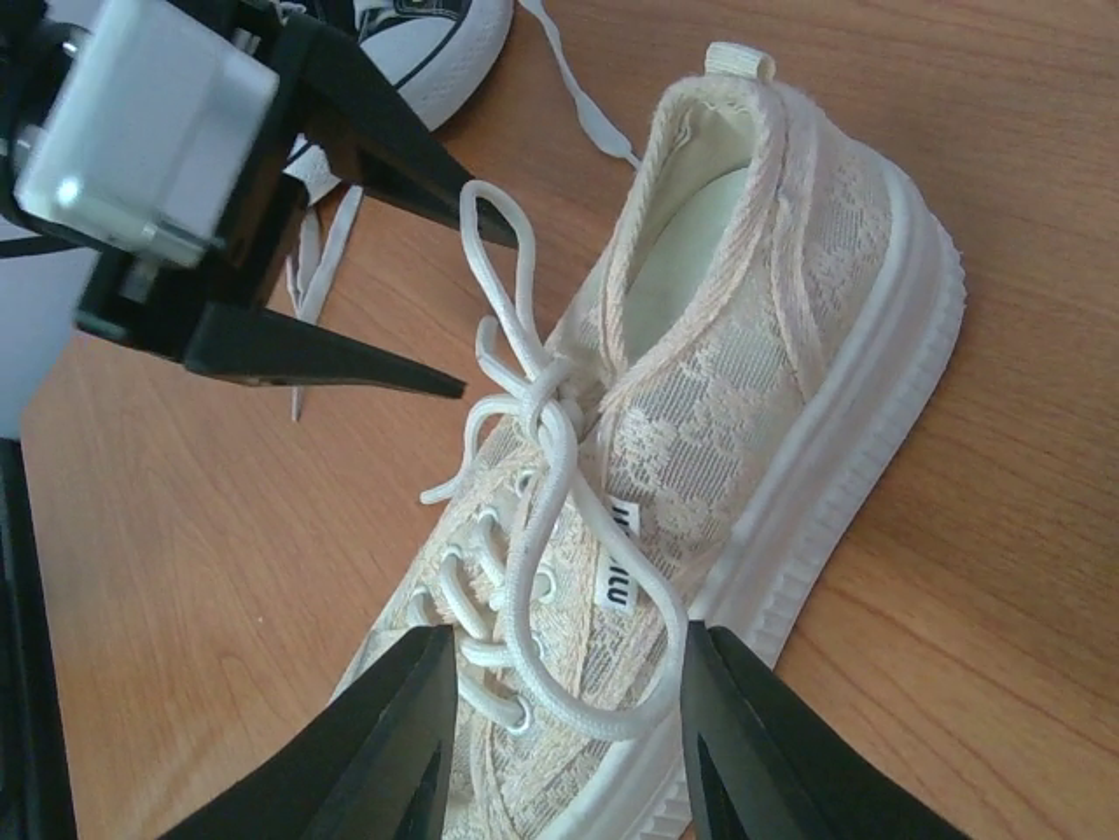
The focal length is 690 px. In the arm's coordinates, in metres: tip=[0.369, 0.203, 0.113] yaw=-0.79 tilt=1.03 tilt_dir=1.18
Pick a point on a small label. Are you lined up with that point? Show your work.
Small label: at (616, 590)
Spot straight below the gripper: (797, 707)
Error right in the picture: about -0.018 m
Error up in the picture: about 0.020 m
Picture right, in the arm's axes = (cos(yaw), sin(yaw)) = (cos(-0.79), sin(-0.79)) = (0.704, -0.710)
Picture up, in the arm's axes = (-sin(yaw), cos(yaw)) = (0.710, 0.704)
Move = error right * picture right + error up * picture up = -0.018 * (0.704, -0.710) + 0.020 * (0.710, 0.704) = (0.002, 0.027) m
Goal = tip + move = (0.369, 0.203) + (0.002, 0.027) = (0.371, 0.230) m
Length of the move = sqrt(0.002^2 + 0.027^2) = 0.027 m
Lined up (within 0.02 m)? 0.027 >= 0.02, so no
